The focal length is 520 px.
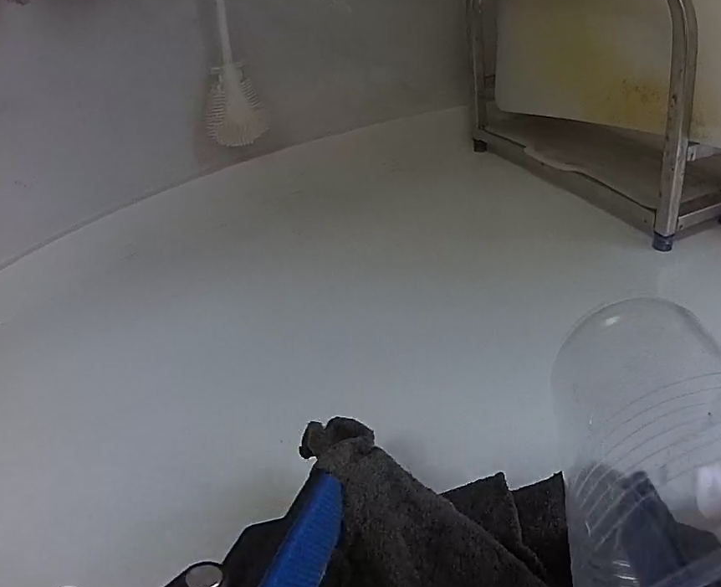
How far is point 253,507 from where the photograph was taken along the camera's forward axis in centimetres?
17.4

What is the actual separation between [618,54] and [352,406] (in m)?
0.242

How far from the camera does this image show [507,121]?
0.398 meters

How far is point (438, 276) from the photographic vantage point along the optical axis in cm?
27.4

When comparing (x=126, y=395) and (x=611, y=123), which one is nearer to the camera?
(x=126, y=395)

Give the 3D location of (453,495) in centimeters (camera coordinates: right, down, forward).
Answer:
(2.5, 5.6, 13.4)

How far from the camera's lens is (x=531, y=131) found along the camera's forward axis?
368 mm

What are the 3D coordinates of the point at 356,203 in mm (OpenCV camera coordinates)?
(-4, -66, 374)

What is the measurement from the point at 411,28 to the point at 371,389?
0.983 ft

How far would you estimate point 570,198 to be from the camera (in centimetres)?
33.0

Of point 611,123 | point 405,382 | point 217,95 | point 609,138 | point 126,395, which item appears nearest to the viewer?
point 405,382

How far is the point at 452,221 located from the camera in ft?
1.067

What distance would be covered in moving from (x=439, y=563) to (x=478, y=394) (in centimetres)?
9.7

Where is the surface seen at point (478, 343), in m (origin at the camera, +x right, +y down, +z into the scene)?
(0.053, 0.022, 0.223)

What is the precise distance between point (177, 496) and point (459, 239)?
211mm

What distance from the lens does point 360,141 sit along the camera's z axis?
40.4cm

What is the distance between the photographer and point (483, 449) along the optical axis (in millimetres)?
175

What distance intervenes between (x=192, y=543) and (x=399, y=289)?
6.40 inches

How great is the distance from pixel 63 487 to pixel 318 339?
0.145 metres

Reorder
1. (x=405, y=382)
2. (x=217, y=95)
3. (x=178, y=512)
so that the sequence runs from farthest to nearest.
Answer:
(x=217, y=95), (x=405, y=382), (x=178, y=512)

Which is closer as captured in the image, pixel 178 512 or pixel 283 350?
pixel 178 512

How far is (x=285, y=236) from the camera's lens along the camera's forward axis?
0.349 meters
